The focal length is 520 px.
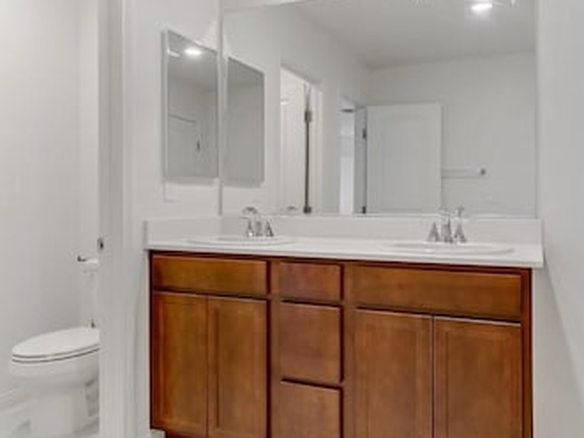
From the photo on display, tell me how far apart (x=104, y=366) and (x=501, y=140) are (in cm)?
184

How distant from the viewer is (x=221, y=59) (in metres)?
2.68

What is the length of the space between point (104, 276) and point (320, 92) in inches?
49.7

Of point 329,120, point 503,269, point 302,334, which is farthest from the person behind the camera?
point 329,120

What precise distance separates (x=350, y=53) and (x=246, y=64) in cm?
56

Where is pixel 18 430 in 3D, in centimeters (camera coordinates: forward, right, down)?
(248, -122, 95)

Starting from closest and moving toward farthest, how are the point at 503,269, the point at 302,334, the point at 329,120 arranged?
the point at 503,269 < the point at 302,334 < the point at 329,120

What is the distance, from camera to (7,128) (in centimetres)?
278

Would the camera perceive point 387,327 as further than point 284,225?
No

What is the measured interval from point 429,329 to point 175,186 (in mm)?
1293

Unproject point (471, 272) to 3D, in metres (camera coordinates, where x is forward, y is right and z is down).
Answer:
(1.60, 0.56, 0.16)

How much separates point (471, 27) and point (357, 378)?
1.50 m

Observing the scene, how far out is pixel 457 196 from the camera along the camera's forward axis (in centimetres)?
221

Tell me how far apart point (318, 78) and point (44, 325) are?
2.01 metres

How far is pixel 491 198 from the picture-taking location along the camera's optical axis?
2125mm

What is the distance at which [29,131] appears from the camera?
2882 millimetres

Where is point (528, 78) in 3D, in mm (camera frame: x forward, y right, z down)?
(2049, 959, -568)

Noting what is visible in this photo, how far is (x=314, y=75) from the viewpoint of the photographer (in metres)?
2.51

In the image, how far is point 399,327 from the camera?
1714 mm

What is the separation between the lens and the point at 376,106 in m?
2.38

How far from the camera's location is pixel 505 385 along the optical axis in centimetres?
156

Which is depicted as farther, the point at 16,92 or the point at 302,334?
the point at 16,92

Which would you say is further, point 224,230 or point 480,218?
point 224,230
